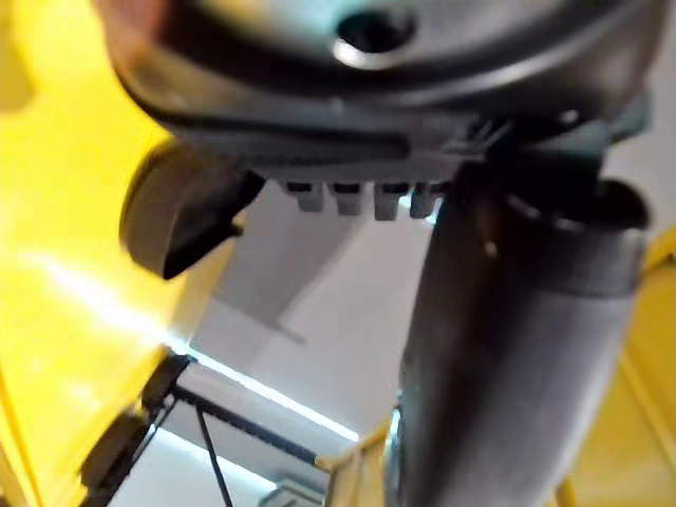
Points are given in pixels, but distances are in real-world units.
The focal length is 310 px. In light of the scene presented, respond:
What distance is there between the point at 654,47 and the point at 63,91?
0.718 feet

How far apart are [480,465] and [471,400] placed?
0.045 ft

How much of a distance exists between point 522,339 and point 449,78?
0.041 meters

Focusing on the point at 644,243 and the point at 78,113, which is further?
the point at 78,113

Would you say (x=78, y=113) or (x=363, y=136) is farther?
(x=78, y=113)

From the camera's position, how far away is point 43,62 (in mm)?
132

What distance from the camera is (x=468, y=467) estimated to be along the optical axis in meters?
0.061

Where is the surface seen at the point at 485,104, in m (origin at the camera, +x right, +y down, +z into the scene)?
(0.020, -0.025, 0.046)

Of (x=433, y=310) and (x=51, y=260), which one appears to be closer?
(x=433, y=310)

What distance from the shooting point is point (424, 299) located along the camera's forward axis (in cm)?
6.6

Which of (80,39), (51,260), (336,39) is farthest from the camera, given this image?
(51,260)

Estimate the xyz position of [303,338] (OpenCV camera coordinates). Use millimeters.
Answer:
(-135, 184, 898)

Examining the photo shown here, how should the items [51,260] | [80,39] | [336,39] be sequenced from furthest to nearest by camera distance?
[51,260]
[80,39]
[336,39]

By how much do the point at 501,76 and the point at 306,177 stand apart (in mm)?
44

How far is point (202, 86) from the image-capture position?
0.149ft

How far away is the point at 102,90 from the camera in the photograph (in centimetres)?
17.3

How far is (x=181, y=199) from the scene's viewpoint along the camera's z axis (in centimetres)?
26.2

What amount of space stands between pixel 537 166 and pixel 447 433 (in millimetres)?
51

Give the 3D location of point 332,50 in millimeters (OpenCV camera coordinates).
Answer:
(-3, -31, 44)

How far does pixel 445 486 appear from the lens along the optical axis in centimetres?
6.5

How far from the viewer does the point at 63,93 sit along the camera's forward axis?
0.151 metres

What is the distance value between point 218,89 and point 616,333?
2.75 inches

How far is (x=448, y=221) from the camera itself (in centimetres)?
5.7
